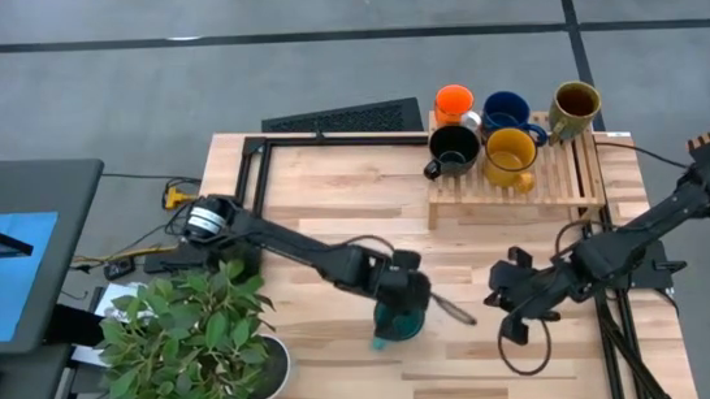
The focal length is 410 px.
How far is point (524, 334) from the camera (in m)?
0.719
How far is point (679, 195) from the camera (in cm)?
64.6
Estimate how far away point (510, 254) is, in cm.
79.9
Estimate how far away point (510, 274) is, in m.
0.724
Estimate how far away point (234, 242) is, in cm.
65.8
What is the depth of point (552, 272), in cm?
66.5
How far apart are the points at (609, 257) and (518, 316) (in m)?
0.193
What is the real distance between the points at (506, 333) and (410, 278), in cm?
18.8
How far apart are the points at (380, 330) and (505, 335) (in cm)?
24.9
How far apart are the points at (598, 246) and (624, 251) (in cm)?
3.8
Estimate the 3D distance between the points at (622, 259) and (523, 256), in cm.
19.8
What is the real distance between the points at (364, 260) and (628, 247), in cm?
42.4
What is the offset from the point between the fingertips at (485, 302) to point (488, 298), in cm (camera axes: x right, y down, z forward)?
0.3, -1.1, -1.2
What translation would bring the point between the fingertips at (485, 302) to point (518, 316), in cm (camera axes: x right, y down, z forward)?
4.2, 0.2, -9.5
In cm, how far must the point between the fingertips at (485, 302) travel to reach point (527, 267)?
11.2
